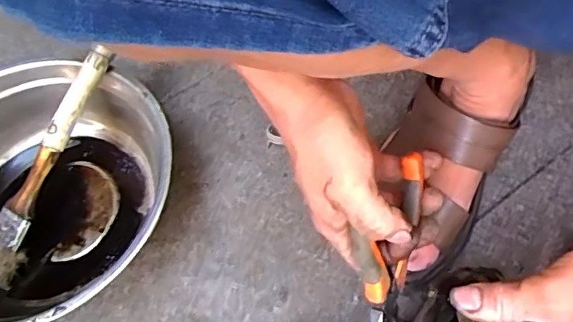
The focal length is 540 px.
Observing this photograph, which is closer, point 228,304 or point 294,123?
point 294,123

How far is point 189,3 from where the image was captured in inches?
6.13

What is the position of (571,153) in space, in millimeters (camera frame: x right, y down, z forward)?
(267, -7, 497)

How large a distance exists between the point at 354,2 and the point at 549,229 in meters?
0.399

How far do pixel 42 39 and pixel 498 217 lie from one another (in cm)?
53.0

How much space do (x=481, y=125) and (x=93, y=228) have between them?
1.198 ft

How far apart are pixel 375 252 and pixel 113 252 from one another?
0.273 meters

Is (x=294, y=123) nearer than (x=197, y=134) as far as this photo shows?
Yes

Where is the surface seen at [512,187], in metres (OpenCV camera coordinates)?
(0.209, 0.024, 0.495)

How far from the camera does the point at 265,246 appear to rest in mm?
503

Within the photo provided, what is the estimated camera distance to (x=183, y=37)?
0.163m

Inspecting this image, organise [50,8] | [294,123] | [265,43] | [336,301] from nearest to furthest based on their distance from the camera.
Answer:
[50,8]
[265,43]
[294,123]
[336,301]

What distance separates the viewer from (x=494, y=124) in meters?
0.435

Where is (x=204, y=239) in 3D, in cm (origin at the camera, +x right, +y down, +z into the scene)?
(-7.5, 7.2, 51.3)

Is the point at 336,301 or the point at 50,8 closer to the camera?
the point at 50,8

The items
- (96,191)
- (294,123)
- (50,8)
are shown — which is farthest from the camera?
(96,191)

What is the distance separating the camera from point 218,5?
0.523ft

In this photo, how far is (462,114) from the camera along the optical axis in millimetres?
442

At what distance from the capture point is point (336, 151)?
1.026ft

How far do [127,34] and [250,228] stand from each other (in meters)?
0.371

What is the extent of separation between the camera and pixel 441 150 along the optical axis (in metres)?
0.452

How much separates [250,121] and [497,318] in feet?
1.058

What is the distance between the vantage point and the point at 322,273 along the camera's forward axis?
0.488 metres
